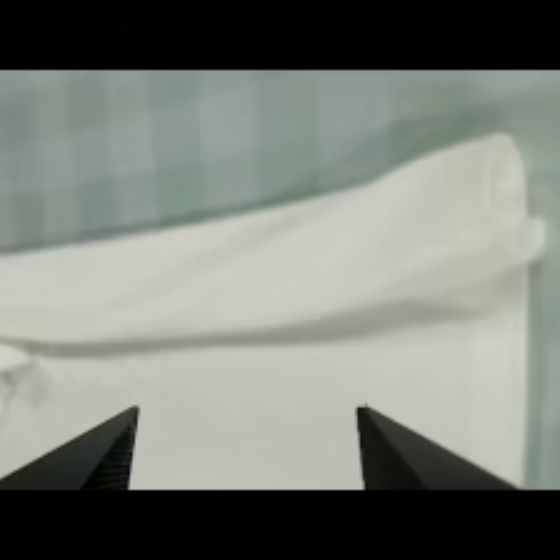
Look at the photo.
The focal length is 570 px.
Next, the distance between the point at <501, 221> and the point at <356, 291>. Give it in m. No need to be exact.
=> 0.08 m.
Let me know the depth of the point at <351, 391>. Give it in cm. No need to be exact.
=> 32 cm.
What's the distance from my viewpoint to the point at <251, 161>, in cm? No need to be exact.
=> 33 cm.
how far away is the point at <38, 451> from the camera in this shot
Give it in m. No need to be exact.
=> 0.50 m.
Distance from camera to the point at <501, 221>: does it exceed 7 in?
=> Yes.
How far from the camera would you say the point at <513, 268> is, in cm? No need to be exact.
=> 26 cm.
